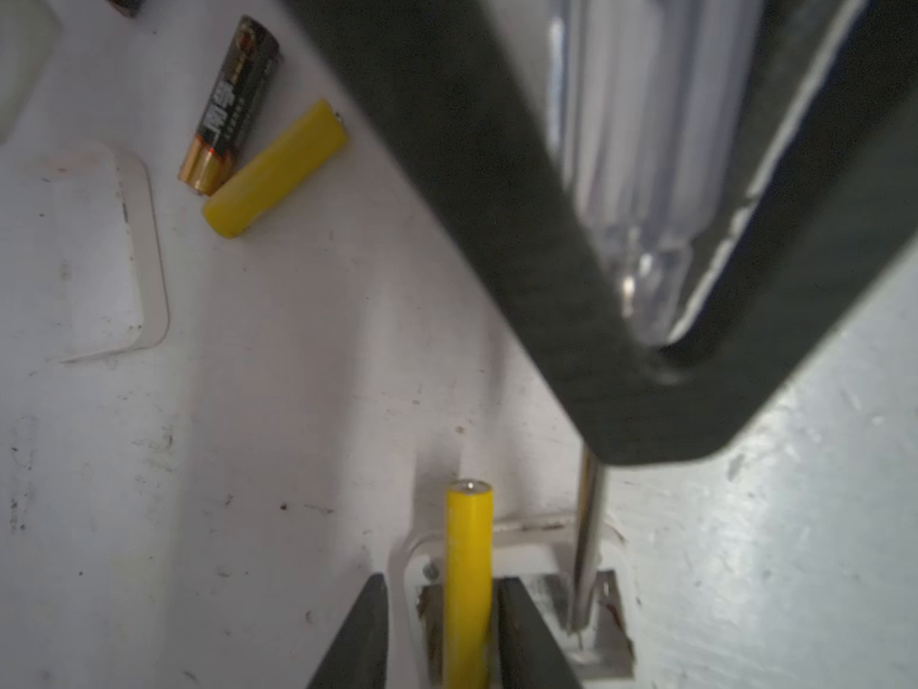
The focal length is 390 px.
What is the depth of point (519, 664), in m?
0.068
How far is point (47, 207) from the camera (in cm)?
13.0
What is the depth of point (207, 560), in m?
0.121
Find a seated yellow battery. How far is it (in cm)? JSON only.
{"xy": [312, 137], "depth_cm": 10.2}
